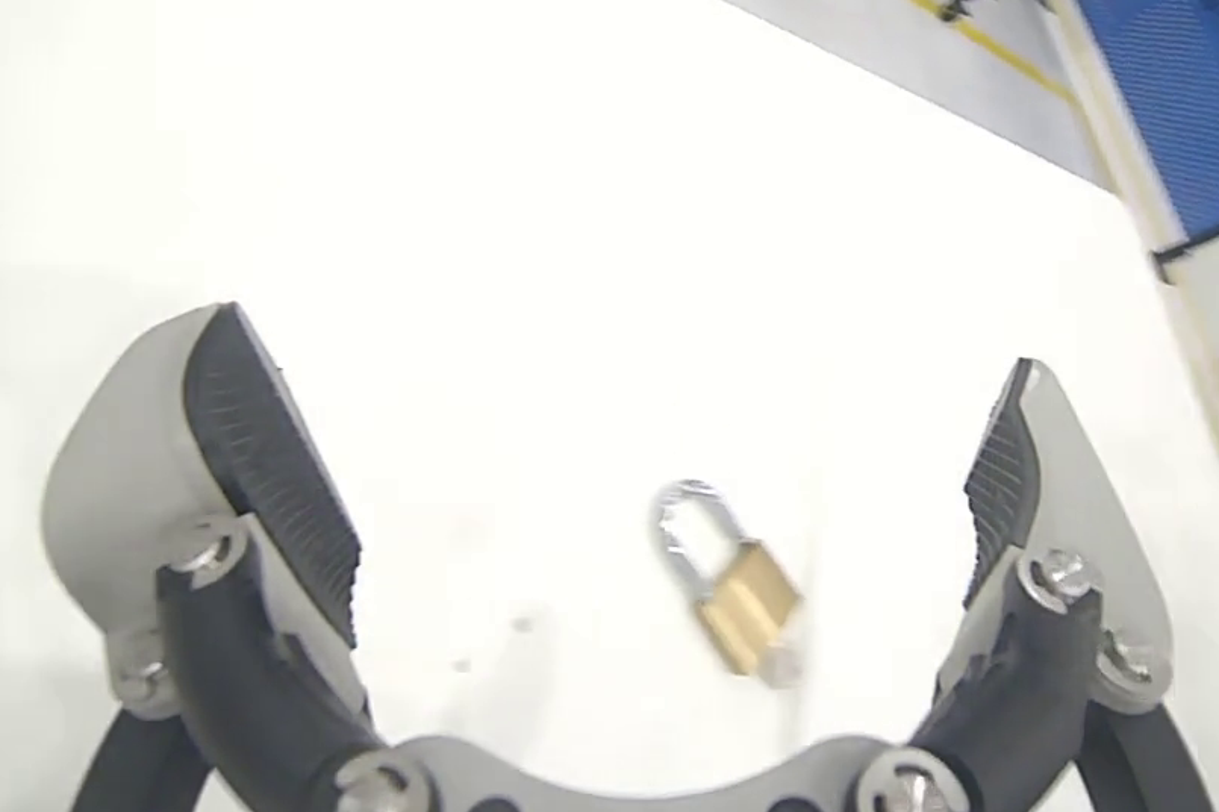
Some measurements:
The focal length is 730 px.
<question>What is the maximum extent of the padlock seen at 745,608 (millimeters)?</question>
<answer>95 mm</answer>
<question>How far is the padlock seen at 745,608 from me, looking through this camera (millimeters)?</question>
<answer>299 mm</answer>
